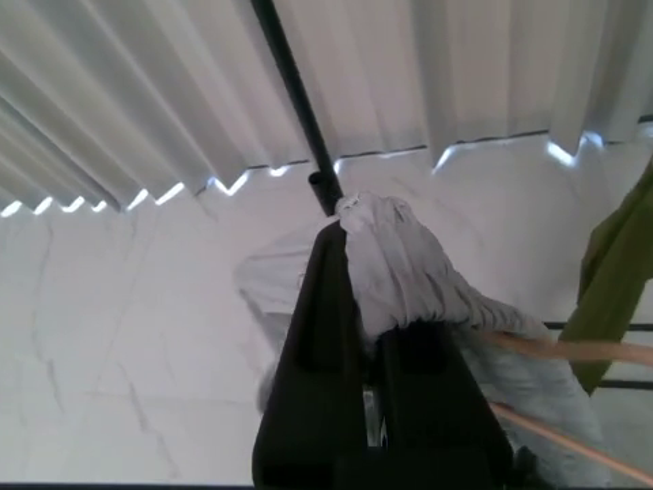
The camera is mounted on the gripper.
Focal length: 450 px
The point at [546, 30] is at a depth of one hundred eighteen centimetres.
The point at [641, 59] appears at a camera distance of one hundred sixteen centimetres.
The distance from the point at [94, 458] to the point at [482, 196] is one hundred forty-six centimetres.
